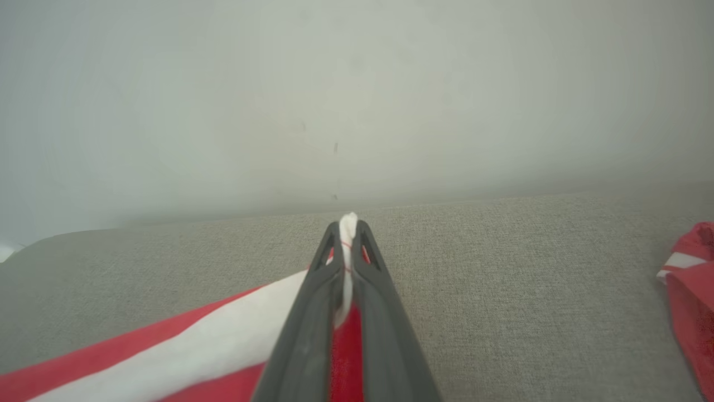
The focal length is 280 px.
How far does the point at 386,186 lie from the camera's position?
404mm

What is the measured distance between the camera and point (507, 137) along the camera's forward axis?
1.079 feet

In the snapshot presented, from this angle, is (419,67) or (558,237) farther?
(419,67)

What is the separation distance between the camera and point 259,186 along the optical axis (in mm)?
438

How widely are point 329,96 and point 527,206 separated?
24.2 centimetres

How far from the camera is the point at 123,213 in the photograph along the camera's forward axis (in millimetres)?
536

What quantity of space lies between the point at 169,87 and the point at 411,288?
383mm

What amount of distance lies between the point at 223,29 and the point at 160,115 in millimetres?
164

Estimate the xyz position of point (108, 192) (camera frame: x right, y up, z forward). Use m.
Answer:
(-0.466, 0.054, 0.500)

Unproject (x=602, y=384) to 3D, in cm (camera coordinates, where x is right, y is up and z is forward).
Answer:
(11.4, -7.6, 12.1)

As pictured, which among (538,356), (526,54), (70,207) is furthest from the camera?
(70,207)

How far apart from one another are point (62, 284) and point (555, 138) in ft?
1.985

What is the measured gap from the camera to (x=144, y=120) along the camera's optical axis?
38.1cm

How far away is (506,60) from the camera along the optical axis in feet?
0.895

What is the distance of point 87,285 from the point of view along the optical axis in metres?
0.288

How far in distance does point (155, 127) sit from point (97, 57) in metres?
0.100

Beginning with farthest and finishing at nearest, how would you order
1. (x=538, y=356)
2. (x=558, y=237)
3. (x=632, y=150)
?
(x=632, y=150), (x=558, y=237), (x=538, y=356)

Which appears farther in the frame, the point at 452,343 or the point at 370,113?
the point at 370,113

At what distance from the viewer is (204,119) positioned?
36.8cm

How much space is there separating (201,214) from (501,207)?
49.5 cm

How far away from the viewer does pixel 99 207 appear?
1.755 feet

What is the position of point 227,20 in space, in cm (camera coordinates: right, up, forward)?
(-13.6, 21.1, 28.2)

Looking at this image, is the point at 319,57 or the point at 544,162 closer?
the point at 319,57
